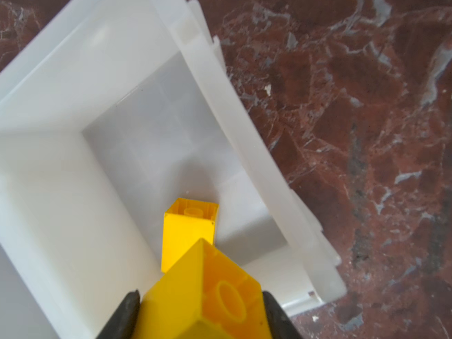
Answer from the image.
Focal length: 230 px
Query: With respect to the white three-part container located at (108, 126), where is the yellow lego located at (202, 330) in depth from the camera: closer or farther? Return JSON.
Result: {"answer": "closer"}
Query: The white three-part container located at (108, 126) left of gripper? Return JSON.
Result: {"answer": true}
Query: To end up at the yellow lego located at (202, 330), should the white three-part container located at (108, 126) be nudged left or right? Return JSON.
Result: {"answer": "right"}
